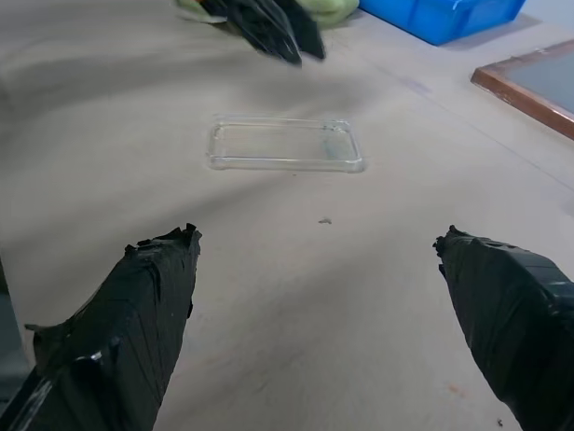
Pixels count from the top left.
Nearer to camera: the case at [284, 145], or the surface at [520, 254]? The surface at [520, 254].
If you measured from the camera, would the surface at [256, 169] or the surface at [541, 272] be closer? The surface at [541, 272].
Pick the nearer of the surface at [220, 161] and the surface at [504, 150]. The surface at [220, 161].
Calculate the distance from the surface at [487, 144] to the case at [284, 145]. 7.2 inches.
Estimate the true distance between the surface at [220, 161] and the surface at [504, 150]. 9.6 inches.
